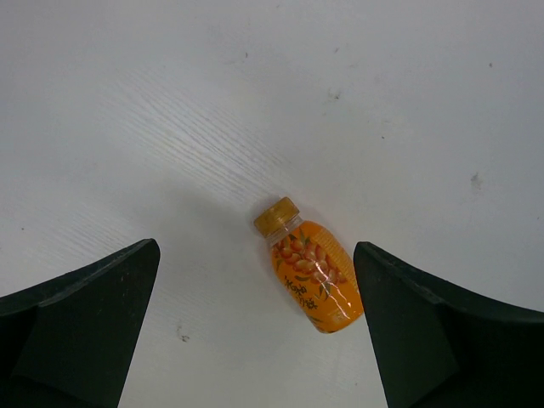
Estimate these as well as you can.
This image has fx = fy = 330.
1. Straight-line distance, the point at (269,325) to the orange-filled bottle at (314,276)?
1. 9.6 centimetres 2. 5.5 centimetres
1
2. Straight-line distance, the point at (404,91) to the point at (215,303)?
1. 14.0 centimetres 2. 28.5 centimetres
2
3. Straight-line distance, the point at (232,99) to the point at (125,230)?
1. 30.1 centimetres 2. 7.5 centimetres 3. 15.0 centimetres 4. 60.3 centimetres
3
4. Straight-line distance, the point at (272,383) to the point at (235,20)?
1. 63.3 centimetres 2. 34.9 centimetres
2
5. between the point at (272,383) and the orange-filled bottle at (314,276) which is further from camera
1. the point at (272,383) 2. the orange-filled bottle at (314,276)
1
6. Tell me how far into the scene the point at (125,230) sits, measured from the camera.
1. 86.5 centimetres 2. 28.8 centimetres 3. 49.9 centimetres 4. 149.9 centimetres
2
